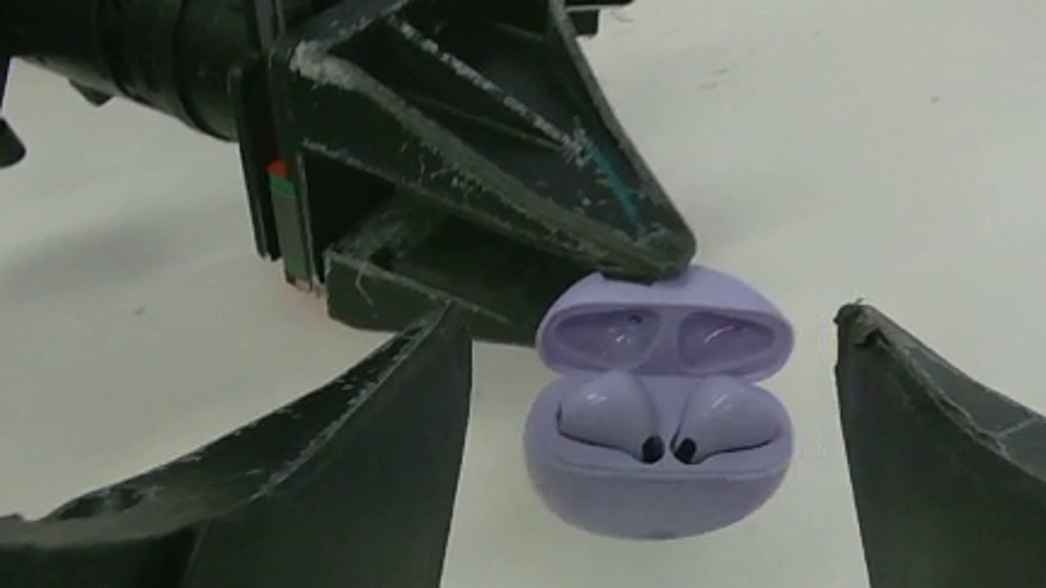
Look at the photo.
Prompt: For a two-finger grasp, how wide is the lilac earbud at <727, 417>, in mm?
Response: Just about 18 millimetres.

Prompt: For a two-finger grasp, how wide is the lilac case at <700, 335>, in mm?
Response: Just about 43 millimetres.

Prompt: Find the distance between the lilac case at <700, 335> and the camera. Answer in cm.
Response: Roughly 16.9 centimetres from the viewpoint.

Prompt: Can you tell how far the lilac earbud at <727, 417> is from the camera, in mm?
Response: Estimated at 164 millimetres.

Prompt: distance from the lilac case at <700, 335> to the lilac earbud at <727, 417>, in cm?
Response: I get 1.5 centimetres.

